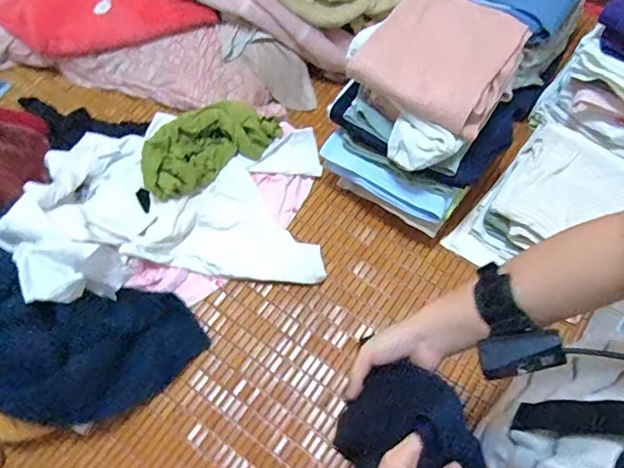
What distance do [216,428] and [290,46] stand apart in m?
0.763

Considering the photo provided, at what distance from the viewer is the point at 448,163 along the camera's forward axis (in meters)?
0.812

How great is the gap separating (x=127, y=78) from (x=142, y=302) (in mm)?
536

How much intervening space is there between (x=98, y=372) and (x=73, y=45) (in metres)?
0.747

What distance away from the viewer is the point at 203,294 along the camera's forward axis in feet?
2.964

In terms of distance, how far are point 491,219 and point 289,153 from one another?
1.321 feet

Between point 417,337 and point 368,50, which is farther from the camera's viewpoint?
point 368,50

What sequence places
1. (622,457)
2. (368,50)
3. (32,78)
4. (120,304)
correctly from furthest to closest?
(32,78)
(120,304)
(368,50)
(622,457)

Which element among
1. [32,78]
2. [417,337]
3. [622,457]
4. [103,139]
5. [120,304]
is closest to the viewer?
[622,457]

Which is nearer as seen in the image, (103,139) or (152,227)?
(152,227)

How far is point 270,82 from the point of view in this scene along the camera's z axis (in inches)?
42.69

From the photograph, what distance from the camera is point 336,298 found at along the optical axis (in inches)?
35.24

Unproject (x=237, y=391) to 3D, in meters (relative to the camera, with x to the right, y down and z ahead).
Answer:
(-0.126, 0.266, 0.846)

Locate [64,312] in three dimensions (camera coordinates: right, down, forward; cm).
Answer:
(-39.9, 12.6, 80.7)

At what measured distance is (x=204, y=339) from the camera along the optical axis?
0.877 meters

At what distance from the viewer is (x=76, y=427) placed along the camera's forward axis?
2.598ft

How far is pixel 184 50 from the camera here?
105.5 centimetres

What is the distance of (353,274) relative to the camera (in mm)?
916

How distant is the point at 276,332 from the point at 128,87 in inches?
25.92

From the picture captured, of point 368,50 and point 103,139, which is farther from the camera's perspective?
point 103,139

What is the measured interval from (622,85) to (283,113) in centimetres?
64.1

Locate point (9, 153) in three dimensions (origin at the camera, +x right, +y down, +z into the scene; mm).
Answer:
(-621, -165, 1030)

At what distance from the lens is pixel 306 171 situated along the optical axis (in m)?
1.002
